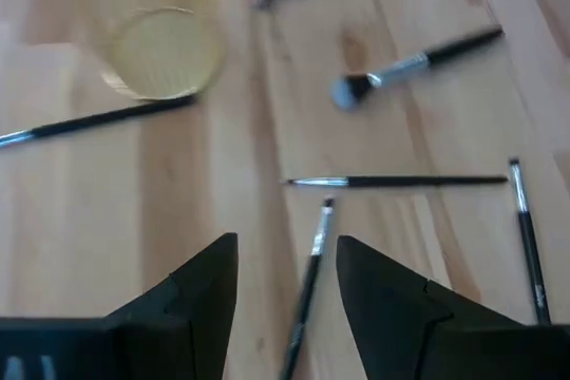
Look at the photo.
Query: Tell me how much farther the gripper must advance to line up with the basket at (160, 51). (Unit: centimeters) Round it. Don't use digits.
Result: Fifteen centimetres
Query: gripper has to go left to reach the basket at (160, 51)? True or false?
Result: True
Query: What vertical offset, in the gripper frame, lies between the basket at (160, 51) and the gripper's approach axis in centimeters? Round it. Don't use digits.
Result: Up by seven centimetres
